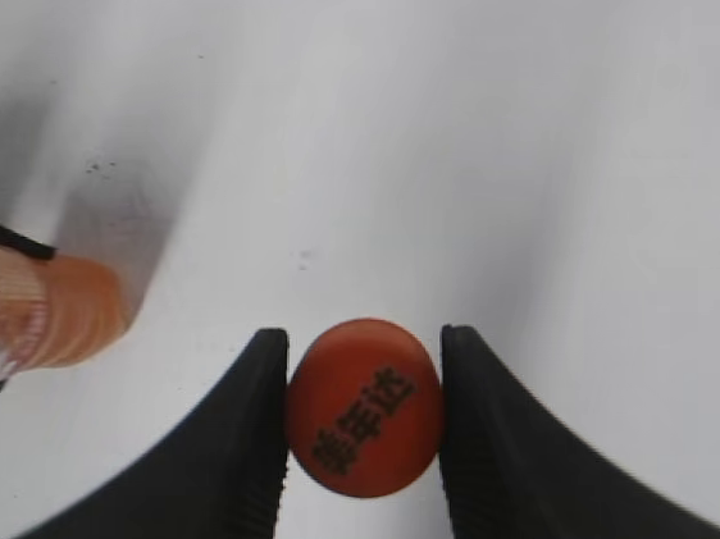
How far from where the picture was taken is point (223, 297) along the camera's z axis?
1.224 ft

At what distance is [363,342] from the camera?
10.9 cm

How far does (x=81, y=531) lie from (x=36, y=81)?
37.7 cm

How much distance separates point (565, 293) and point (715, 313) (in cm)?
9.2

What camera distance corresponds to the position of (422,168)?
1.244 ft

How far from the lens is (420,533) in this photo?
0.371 meters

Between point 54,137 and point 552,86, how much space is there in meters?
0.300

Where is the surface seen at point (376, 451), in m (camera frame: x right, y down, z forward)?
(0.003, 0.030, 0.107)

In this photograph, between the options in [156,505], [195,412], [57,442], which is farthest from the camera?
[57,442]

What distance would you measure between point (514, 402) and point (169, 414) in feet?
1.038

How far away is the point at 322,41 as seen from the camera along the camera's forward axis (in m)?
0.380

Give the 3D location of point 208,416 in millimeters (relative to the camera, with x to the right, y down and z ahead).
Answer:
(-21, 20, 88)

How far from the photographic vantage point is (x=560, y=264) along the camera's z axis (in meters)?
0.379

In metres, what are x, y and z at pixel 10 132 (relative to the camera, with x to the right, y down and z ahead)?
(-0.204, -0.080, 0.373)

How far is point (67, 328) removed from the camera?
295 millimetres

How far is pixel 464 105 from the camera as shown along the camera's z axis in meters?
0.381

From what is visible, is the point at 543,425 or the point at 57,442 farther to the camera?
the point at 57,442

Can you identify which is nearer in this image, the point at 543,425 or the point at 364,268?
the point at 543,425

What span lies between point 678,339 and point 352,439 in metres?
0.334

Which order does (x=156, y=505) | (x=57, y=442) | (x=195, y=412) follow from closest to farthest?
(x=156, y=505) < (x=195, y=412) < (x=57, y=442)

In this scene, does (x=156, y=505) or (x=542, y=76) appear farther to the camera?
(x=542, y=76)

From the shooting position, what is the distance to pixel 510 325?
377mm

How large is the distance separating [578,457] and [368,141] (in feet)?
1.045
